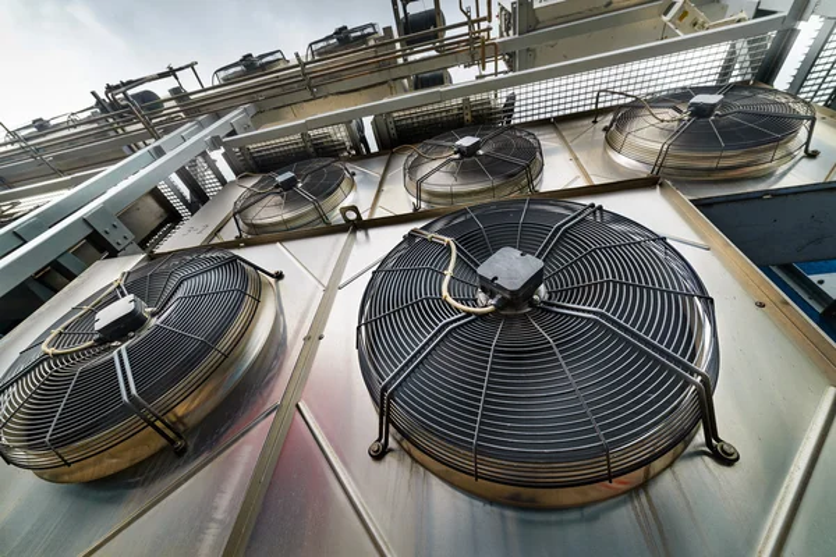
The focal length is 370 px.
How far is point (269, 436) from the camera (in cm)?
89.4
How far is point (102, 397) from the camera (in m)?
0.910
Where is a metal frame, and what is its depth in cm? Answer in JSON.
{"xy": [516, 77], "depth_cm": 169.5}
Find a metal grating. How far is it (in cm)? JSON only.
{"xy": [583, 89], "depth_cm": 185.2}
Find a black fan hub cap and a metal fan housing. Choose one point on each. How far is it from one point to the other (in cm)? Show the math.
Black fan hub cap: at (510, 277), depth ≈ 81.3 cm
Metal fan housing: at (711, 132), depth ≈ 134.3 cm
Offset in the image plane ≈ 101.5 cm
Depth offset = 134.3 − 81.3 = 53.0 cm
Total distance = √(offset in the image plane² + depth offset²) = √(101.5² + 53.0²) = 114.5 cm
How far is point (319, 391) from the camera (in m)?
0.959
